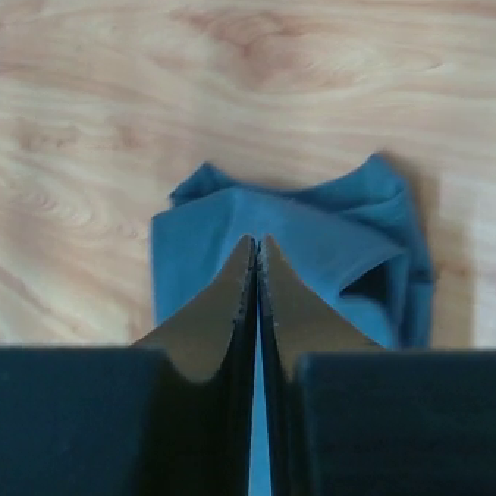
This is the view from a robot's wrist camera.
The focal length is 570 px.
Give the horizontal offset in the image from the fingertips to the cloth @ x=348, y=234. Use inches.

Right 2.0 in.

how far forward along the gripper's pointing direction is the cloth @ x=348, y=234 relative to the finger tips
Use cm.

Approximately 10.5 cm.

